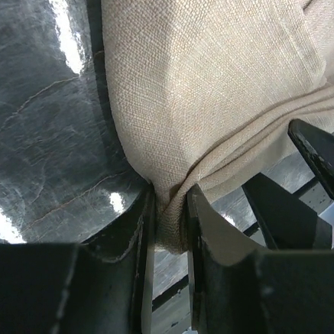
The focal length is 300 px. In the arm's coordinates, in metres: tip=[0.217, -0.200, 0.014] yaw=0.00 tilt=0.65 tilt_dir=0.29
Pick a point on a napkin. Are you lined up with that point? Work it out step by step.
Napkin: at (216, 67)
Going straight down, the gripper lands at: (160, 178)
Gap right in the image: about 0.031 m
Gap up in the image: about 0.053 m
Image right, in the arm's axes = (cos(yaw), sin(yaw)) = (cos(0.00), sin(0.00)) = (1.000, 0.000)
Image up, in the arm's axes = (-sin(yaw), cos(yaw)) = (0.000, 1.000)
Move = gap right * image right + gap up * image up = 0.031 * (1.000, 0.000) + 0.053 * (0.000, 1.000) = (0.031, 0.053) m
New position = tip + move = (0.217, -0.200) + (0.031, 0.053) = (0.248, -0.147) m
Distance to move = sqrt(0.031^2 + 0.053^2) = 0.061 m
Lined up (within 0.02 m)? 0.061 >= 0.02, so no
